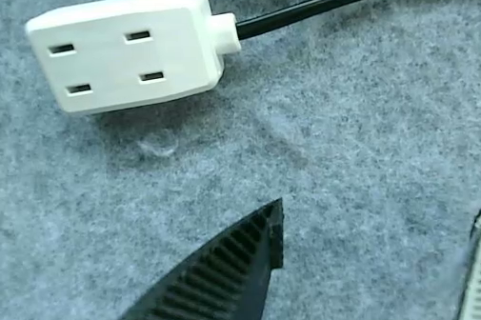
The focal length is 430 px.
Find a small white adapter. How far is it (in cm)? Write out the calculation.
Pixel: (145, 49)
Opposite edges: (42, 67), (236, 32)
Apparent size = √((236 − 42)² + (67 − 32)²) = 197 px
Real size ≈ 7.1 cm
Distance from the camera = focal length × real size ÷ apparent size = 430 × 7.1 ÷ 197 = 15.5 cm
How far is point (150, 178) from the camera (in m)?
0.19
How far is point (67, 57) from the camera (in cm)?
15.6
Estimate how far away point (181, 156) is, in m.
0.19
